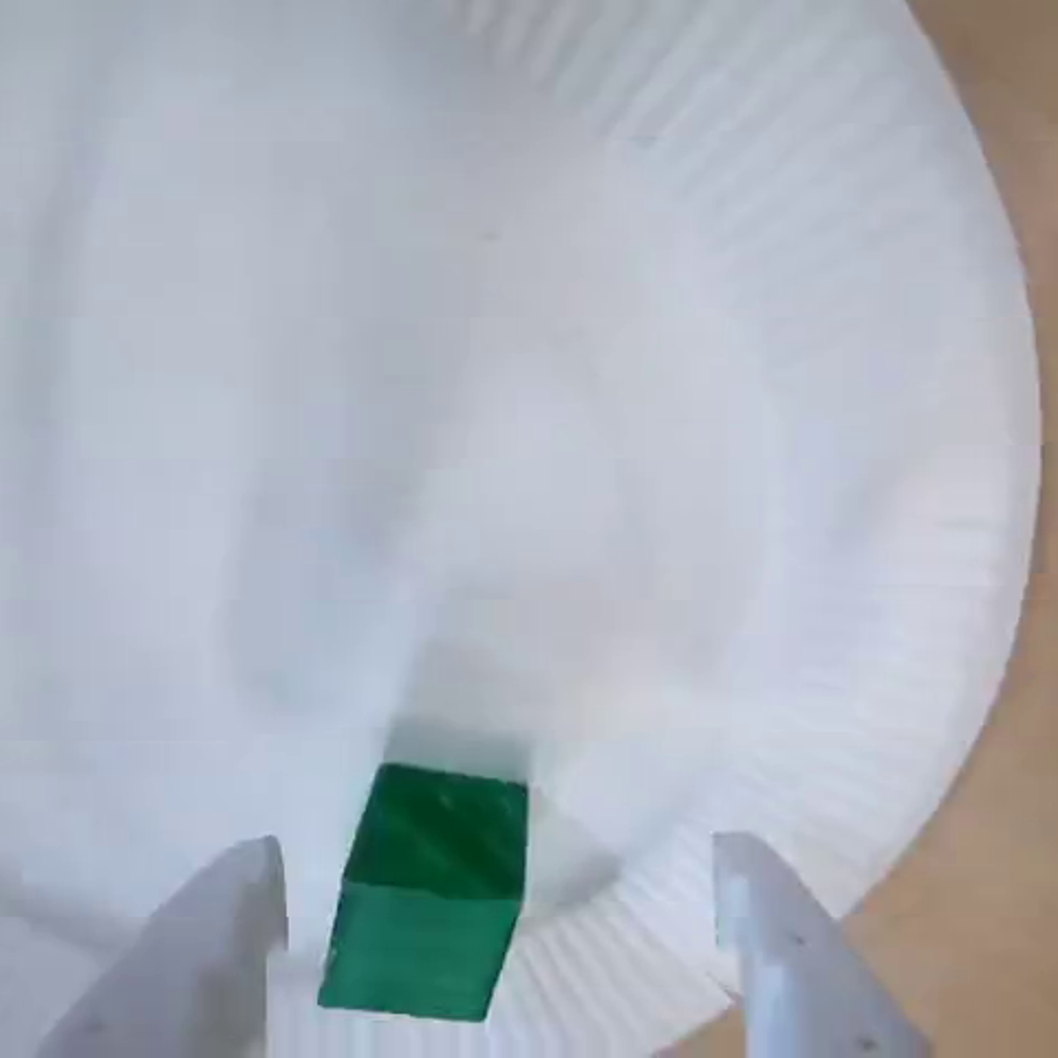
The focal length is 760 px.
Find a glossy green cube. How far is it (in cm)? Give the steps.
Pixel: (437, 869)
Edges: (409, 1012), (452, 774)
Apparent size = √((452 − 409)² + (1012 − 774)²) = 242 px
Physical size ≈ 3.4 cm
Distance from the camera = focal length × physical size ÷ apparent size = 760 × 3.4 ÷ 242 = 10.7 cm
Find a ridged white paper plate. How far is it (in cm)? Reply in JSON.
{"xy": [706, 214], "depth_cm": 9.3}
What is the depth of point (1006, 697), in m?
0.123
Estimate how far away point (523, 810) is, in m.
0.116
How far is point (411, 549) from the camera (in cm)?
10.4
